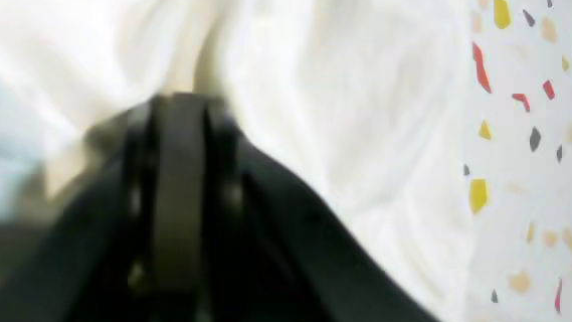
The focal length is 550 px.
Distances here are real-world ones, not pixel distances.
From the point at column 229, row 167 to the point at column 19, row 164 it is 4.4 centimeters.
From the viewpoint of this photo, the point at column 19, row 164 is 10.2 centimeters away.
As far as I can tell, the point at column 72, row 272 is 6.9 centimeters from the camera.
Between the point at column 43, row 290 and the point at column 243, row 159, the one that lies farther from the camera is the point at column 243, row 159.
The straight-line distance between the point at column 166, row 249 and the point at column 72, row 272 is 1.8 centimeters.
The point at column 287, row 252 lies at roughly 7.8 centimeters from the camera.
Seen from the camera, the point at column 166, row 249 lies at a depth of 8.5 centimeters.
